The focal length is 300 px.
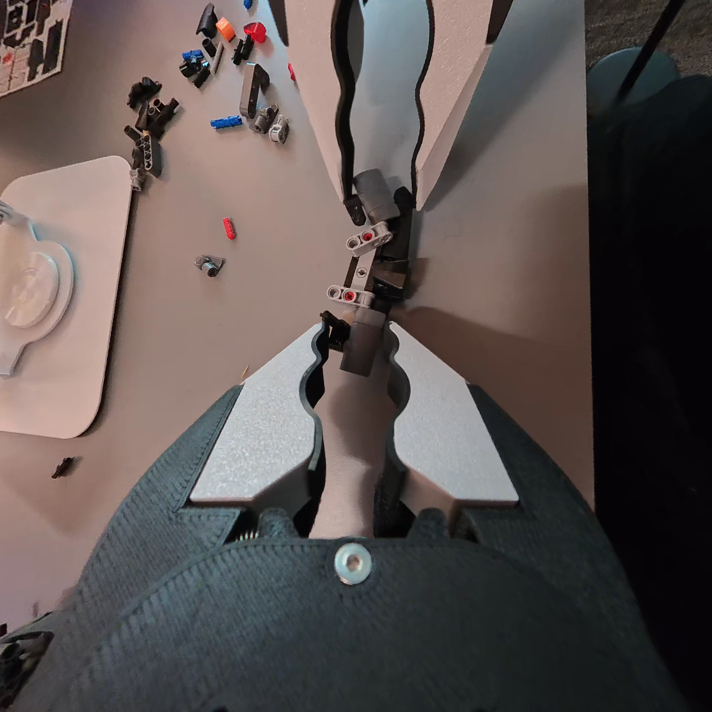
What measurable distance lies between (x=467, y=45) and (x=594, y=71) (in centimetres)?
117.8

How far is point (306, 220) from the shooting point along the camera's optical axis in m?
0.19

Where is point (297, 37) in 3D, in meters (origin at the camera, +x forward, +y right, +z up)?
(0.116, -0.022, 0.123)

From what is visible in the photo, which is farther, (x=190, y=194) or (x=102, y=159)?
(x=102, y=159)

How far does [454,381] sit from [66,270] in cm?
30.5

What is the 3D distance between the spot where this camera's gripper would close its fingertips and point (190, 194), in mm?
176

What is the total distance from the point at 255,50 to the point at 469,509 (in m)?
0.32

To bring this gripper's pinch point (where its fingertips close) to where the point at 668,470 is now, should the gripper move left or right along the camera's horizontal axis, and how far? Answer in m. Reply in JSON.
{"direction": "right", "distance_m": 0.133}

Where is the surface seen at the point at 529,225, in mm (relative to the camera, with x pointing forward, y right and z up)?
(154, 89, 67)

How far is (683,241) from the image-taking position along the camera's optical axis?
0.13 meters

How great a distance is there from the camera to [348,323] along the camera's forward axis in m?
0.15

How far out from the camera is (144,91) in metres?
0.24

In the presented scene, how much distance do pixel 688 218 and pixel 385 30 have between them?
0.21 m

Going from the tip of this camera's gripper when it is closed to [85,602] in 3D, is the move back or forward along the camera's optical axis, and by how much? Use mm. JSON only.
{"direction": "back", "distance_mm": 104}

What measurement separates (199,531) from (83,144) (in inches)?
14.53

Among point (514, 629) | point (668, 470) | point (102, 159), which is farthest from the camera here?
point (102, 159)

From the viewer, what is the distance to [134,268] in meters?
0.23

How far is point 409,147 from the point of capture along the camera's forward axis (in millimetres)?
178

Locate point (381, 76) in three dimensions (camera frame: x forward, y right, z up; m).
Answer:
(0.190, 0.016, 0.177)

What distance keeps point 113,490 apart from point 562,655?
0.851 ft

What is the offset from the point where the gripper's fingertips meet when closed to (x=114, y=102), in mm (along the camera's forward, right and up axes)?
(108, -210, 205)

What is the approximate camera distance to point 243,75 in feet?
0.73

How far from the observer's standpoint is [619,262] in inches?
5.57

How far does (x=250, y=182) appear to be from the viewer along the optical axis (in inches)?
8.17

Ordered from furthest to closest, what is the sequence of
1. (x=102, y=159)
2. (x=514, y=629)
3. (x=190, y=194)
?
(x=102, y=159) → (x=190, y=194) → (x=514, y=629)

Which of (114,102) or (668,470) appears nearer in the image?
(668,470)

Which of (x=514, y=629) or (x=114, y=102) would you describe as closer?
(x=514, y=629)
